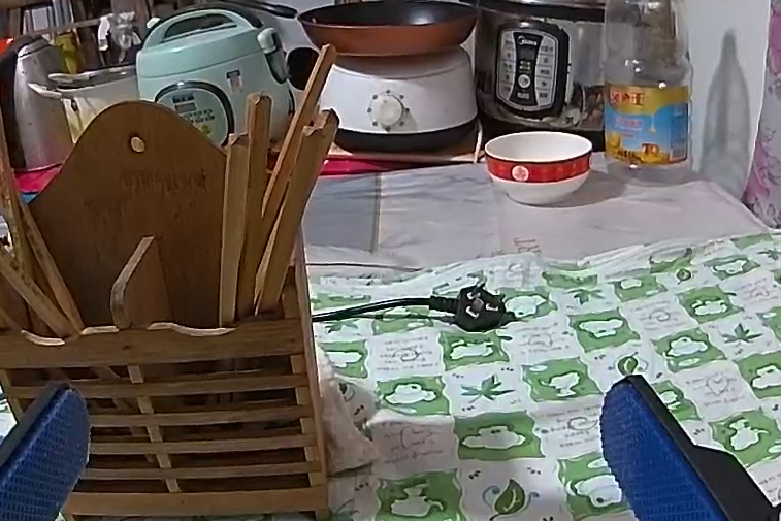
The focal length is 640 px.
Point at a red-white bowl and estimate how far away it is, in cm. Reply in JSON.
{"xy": [537, 167], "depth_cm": 63.5}
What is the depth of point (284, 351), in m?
0.250
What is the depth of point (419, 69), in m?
0.820
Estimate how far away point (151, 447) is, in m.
0.265
